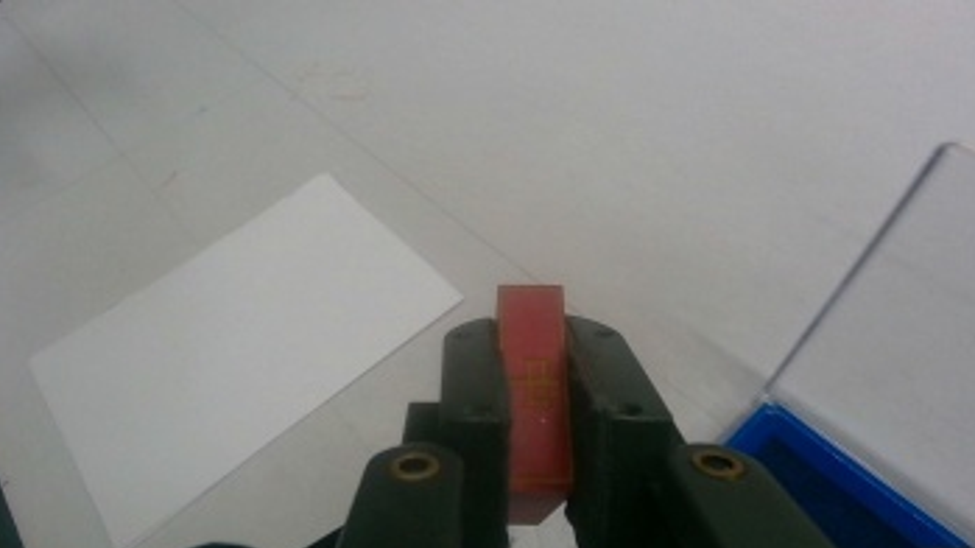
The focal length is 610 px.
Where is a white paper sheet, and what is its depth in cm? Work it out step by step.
Position in the image: (222, 353)
Endpoints: (74, 457), (384, 228)
Apparent span = sqrt((384 - 74)^2 + (457 - 228)^2) = 385 px
Physical span ≈ 14.8 cm
Distance from the camera = focal length * physical span / apparent span = 610 * 14.8 / 385 = 23.4 cm
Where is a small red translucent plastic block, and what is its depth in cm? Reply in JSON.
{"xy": [529, 317], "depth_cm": 10.4}
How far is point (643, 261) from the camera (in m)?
0.240
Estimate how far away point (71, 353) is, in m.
0.249
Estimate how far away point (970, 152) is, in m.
0.252
